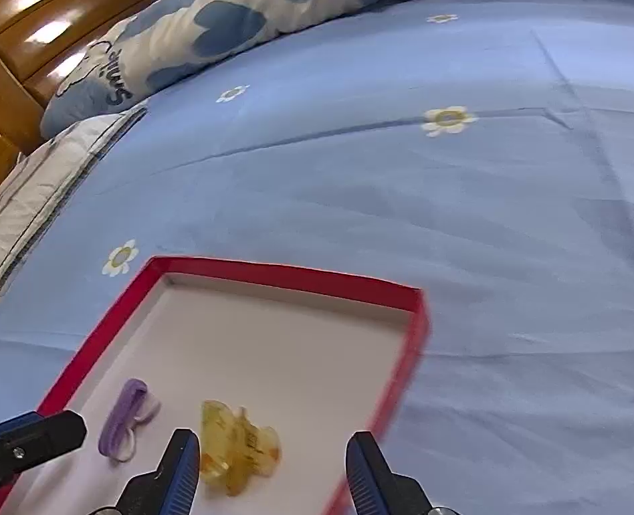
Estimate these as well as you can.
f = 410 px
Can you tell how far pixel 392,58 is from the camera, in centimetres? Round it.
45
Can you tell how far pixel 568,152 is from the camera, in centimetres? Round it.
24
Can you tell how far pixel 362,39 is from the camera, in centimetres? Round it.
54
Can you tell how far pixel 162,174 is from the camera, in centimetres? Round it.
46
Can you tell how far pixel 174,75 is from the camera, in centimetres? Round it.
74
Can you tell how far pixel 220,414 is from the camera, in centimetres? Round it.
18
